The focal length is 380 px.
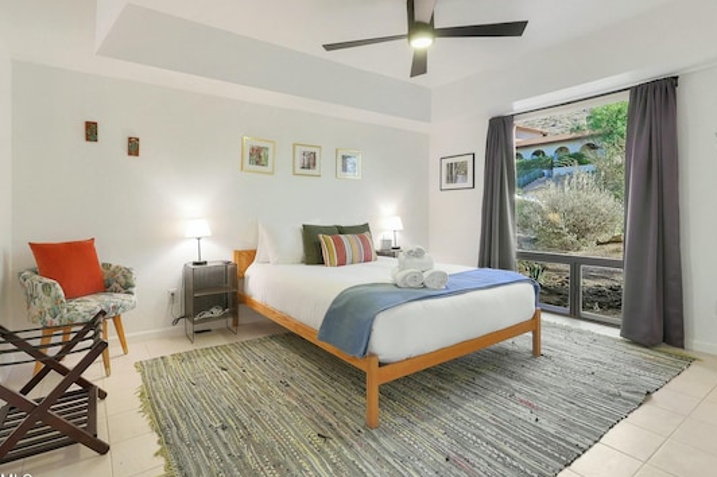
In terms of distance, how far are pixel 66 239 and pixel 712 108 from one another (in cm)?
536

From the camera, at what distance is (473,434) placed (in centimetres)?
206

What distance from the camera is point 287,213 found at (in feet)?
14.1

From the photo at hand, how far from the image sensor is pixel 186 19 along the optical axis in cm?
312

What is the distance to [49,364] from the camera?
7.01ft

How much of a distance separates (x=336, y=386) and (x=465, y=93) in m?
3.60

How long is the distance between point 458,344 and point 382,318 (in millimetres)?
675

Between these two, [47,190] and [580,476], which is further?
[47,190]

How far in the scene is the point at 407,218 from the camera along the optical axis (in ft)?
17.6

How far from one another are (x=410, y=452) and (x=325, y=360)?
49.5 inches

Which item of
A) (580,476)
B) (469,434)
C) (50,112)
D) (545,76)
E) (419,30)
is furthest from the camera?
(545,76)

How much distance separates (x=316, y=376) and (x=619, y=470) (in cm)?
179

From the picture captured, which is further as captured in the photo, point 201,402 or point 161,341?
point 161,341

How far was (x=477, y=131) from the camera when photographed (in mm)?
4837

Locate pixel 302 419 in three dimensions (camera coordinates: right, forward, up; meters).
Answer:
(-0.31, 2.21, -1.01)

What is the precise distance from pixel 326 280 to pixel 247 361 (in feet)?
3.03

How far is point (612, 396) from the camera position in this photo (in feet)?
7.97

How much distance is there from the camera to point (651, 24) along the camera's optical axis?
2955mm

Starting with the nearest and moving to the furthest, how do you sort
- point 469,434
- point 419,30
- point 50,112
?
point 469,434 → point 419,30 → point 50,112

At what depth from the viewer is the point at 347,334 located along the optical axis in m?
2.24

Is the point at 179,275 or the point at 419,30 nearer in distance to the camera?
the point at 419,30

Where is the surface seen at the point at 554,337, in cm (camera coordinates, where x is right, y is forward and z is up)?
(179, 350, -90)

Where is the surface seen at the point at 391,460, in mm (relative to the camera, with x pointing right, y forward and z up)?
(157, 1849, -1036)
